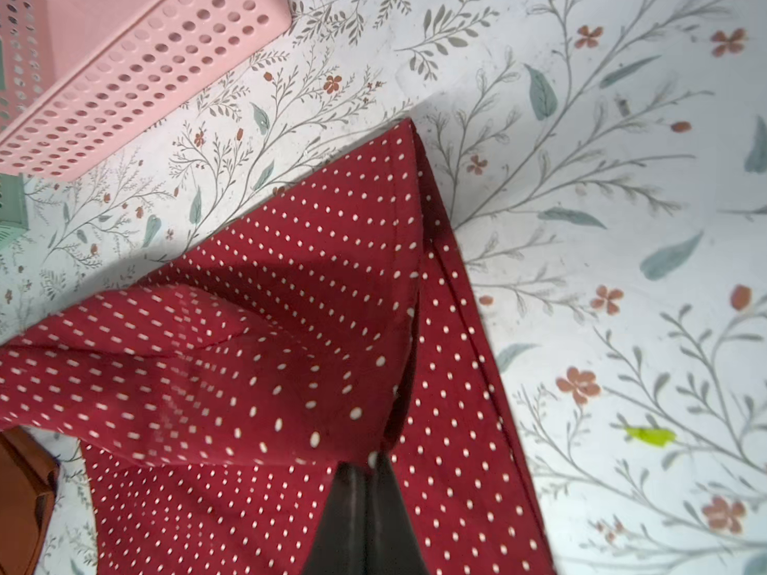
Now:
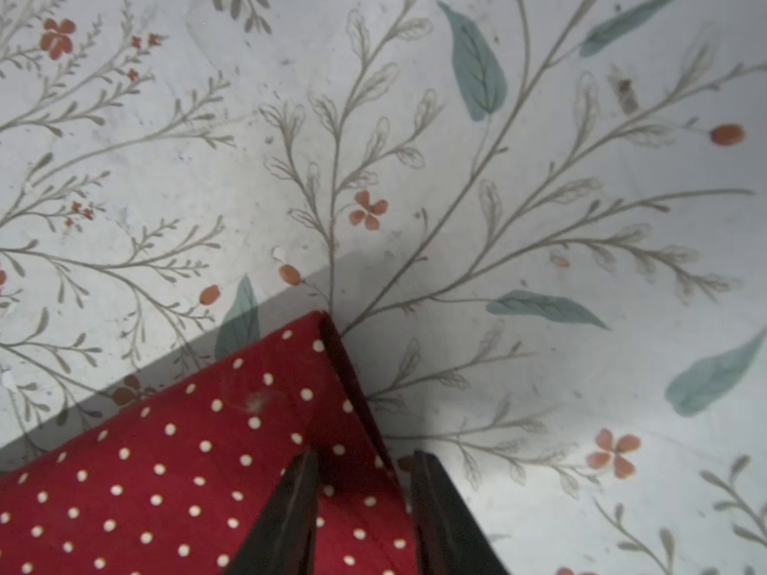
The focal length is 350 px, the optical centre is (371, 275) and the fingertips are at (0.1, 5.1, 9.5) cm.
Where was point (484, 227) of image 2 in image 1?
[539, 173]
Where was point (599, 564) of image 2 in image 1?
[594, 366]
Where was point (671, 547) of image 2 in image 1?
[640, 358]
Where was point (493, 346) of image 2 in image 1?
[539, 237]
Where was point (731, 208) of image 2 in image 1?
[683, 165]
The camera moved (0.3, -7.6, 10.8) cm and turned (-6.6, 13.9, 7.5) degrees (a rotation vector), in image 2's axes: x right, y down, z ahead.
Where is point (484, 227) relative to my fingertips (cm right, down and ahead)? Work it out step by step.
In image 1: (539, 173)
Lens distortion: small, but non-square pixels can throw off triangulation
Estimated depth: about 11.0 cm
Right of the camera = (x - centre x) * depth / focal length = (484 - 371) * 11.0 / 350 = 3.6 cm
Down from the camera = (y - centre y) * depth / focal length = (227 - 275) * 11.0 / 350 = -1.5 cm
From the fingertips = (right, down, depth) - fingertips = (3.6, -1.5, 11.0) - (0.1, 5.1, 9.5) = (3.5, -6.6, 1.5) cm
Between the fingers? no
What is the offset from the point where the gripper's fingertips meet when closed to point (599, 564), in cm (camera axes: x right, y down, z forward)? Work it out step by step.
In image 1: (594, 366)
Lens distortion: small
Corrected for the turn = (594, 366) rotated by (6.6, -13.9, -7.5) degrees = (492, 296)
Parallax in y = 296 - 564 = -268 px
Pixels from centre = 296 - 275 = 21 px
Depth = (focal length * move down - pixels from centre * move ahead) / parallax = (350 * (-7.6) - 21 * 10.8) / (-268) = (-2660 - 226.8) / (-268) = -2886.8 / (-268) = 10.8 cm
Right of the camera: about 7.1 cm
Down from the camera: about 8.4 cm
From the fingertips = (right, down, depth) - fingertips = (7.1, 8.4, 10.8) - (0.1, 5.1, 9.5) = (7.0, 3.3, 1.3) cm
Between the fingers? no
